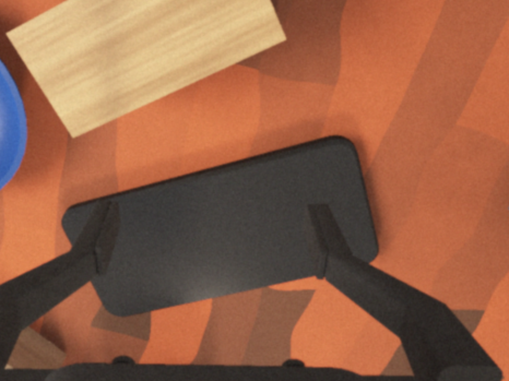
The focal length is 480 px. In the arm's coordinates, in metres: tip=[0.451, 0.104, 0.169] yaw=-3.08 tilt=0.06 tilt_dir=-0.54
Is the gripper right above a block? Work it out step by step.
Block: pixel (151, 27)
Spot straight below the gripper: (221, 136)
Offset right in the picture ≈ -0.021 m
Offset up in the picture ≈ 0.061 m
Picture right, in the arm's axes = (cos(yaw), sin(yaw)) = (cos(-3.08), sin(-3.08)) = (-0.998, -0.062)
Picture up, in the arm's axes = (-sin(yaw), cos(yaw)) = (0.062, -0.998)
Move = offset right × picture right + offset up × picture up = -0.021 × (-0.998, -0.062) + 0.061 × (0.062, -0.998) = (0.025, -0.060) m
Target = tip + move = (0.451, 0.104) + (0.025, -0.060) = (0.476, 0.044) m
Distance to move = √(0.025² + (-0.060)²) = 0.065 m
Lined up (within 0.02 m)? 0.065 ≥ 0.02, so no
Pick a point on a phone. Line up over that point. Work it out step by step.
Phone: pixel (228, 226)
Spot straight below the gripper: (221, 136)
Offset right in the picture ≈ 0.006 m
Offset up in the picture ≈ -0.045 m
Picture right, in the arm's axes = (cos(yaw), sin(yaw)) = (cos(-3.08), sin(-3.08)) = (-0.998, -0.062)
Picture up, in the arm's axes = (-sin(yaw), cos(yaw)) = (0.062, -0.998)
Move = offset right × picture right + offset up × picture up = 0.006 × (-0.998, -0.062) + (-0.045) × (0.062, -0.998) = (-0.009, 0.045) m
Target = tip + move = (0.451, 0.104) + (-0.009, 0.045) = (0.442, 0.149) m
Distance to move = √((-0.009)² + 0.045²) = 0.046 m
Lined up before the move (within 0.02 m)? 0.046 ≥ 0.02, so no
